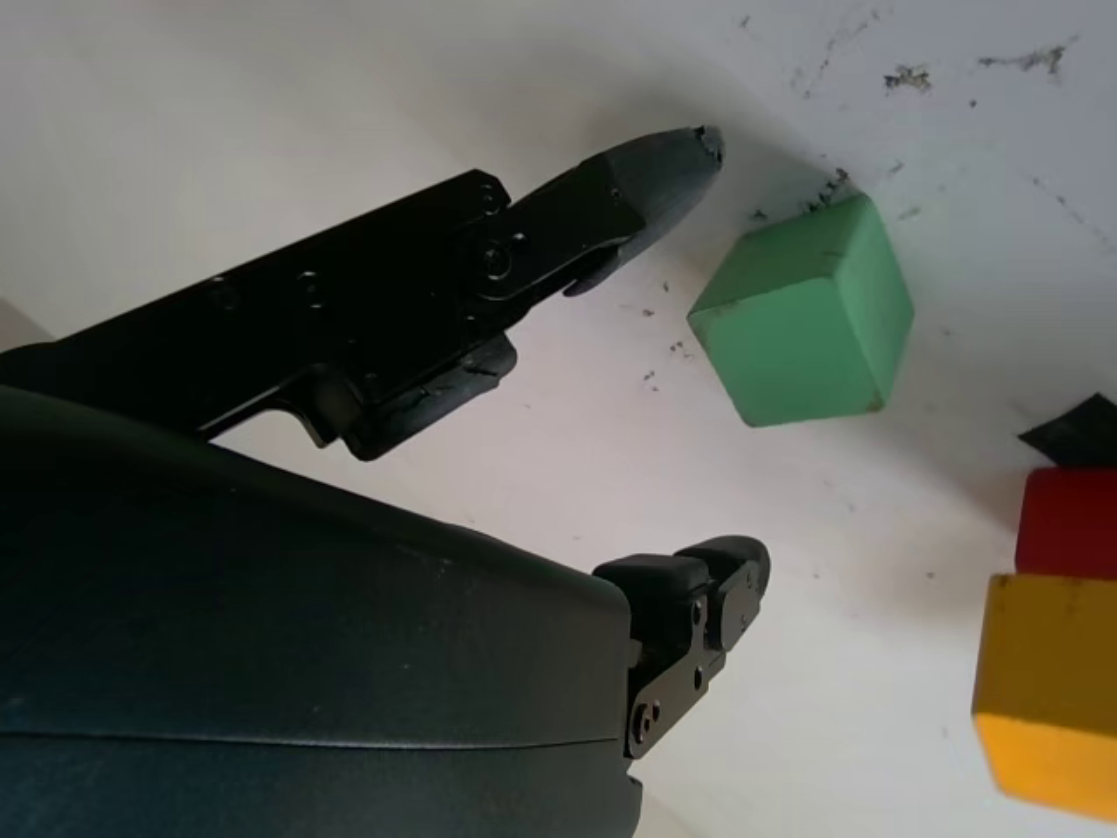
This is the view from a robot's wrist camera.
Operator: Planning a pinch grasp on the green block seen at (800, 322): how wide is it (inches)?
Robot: Around 2.5 inches
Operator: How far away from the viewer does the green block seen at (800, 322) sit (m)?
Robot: Around 0.194 metres
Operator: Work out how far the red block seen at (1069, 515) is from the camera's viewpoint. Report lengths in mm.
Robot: Around 216 millimetres
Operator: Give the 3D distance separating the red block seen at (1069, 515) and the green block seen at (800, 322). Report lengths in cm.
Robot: Around 11.2 centimetres
